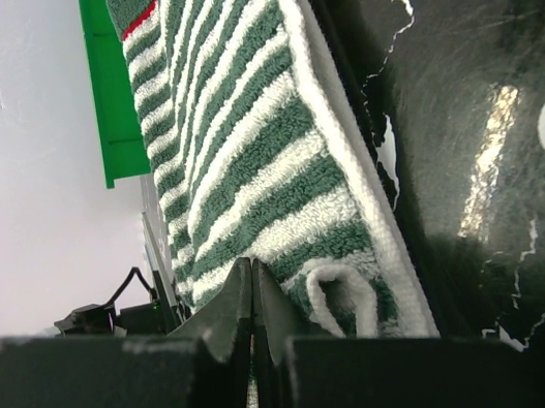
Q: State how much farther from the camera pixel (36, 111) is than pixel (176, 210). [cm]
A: approx. 46.4 cm
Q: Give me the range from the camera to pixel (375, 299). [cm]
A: approx. 9.2 cm
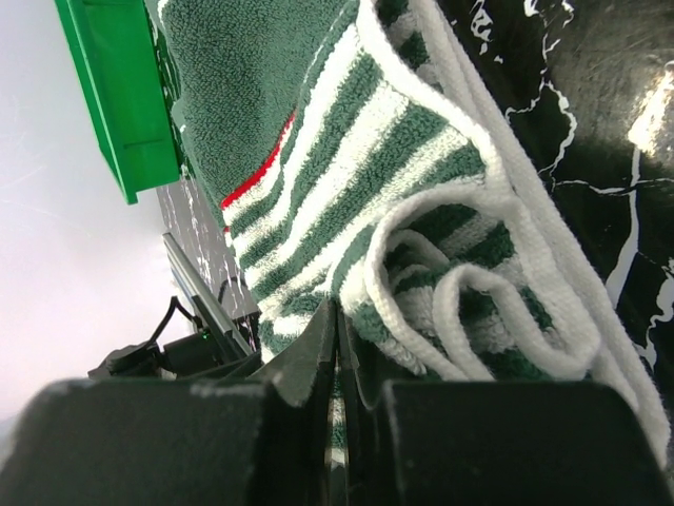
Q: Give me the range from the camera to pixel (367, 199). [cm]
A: approx. 12.4 cm
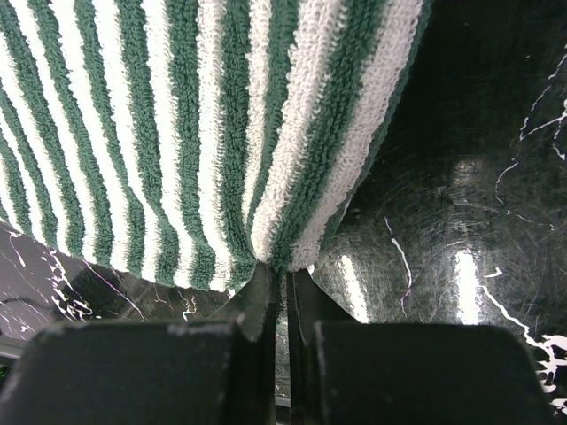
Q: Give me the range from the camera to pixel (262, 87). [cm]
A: approx. 10.0 cm
